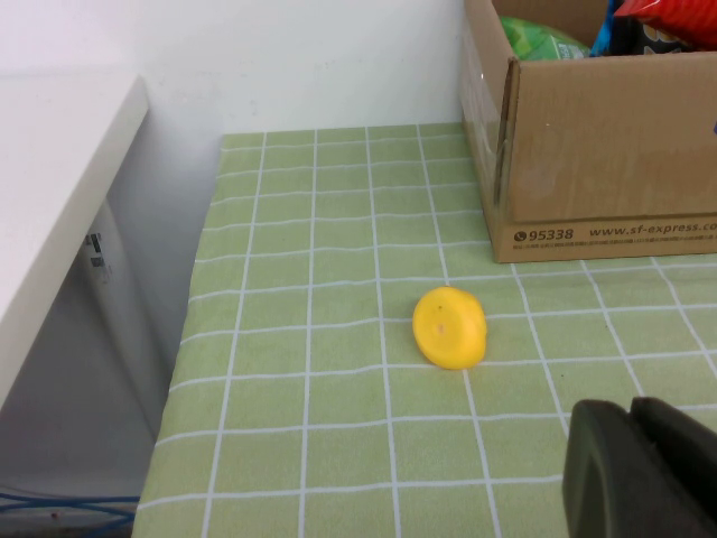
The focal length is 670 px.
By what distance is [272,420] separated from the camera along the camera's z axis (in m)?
0.357

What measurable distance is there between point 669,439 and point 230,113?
1.754 ft

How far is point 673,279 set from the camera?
16.77 inches

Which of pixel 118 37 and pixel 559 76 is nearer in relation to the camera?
pixel 559 76

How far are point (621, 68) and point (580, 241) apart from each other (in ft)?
0.377

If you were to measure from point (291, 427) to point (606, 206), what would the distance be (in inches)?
9.00

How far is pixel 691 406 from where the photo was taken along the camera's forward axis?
35.3 centimetres

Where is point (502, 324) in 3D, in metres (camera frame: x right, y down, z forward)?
(0.088, 0.028, 0.402)

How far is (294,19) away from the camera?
53.1 cm

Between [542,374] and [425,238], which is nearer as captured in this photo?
[542,374]

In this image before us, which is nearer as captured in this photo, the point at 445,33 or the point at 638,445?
the point at 638,445

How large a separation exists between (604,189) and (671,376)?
0.371 ft

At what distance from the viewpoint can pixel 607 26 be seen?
43.2 cm

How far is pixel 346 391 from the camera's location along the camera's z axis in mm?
370

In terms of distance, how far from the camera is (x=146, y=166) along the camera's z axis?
61.3cm

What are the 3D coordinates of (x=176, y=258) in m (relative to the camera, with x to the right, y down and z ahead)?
(-0.178, -0.020, 0.678)

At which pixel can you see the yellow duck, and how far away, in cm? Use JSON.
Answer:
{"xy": [448, 327], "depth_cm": 36.8}

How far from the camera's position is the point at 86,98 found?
0.534m
